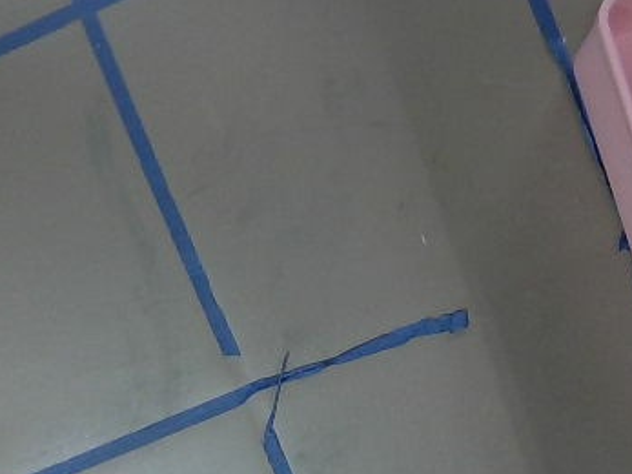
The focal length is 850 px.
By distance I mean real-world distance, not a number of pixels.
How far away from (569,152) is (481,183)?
0.05 meters

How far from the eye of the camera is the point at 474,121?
47.9 centimetres

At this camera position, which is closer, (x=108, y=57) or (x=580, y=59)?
(x=580, y=59)

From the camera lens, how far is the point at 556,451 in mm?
481

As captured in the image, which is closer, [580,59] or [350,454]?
[580,59]

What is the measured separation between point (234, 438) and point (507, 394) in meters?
0.16

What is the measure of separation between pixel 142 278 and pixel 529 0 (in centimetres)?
26.9

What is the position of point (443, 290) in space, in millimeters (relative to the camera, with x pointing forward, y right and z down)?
(483, 73, 31)

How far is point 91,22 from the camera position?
495 millimetres

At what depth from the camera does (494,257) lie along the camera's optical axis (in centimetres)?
48.0

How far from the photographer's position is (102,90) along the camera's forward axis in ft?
1.62

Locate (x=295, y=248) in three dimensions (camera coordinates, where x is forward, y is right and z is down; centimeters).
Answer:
(48.9, -1.1, 0.7)

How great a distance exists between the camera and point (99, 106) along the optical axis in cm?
49.6

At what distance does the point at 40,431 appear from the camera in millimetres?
506

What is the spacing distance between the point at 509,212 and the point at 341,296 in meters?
0.11

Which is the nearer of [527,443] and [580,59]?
[580,59]

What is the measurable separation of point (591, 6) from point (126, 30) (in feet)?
0.85

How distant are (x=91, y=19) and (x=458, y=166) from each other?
223 mm

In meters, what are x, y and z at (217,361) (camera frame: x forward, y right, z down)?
(0.495, -0.057, 0.073)

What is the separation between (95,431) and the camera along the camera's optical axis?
503mm

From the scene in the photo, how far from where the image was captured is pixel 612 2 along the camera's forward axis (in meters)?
0.37
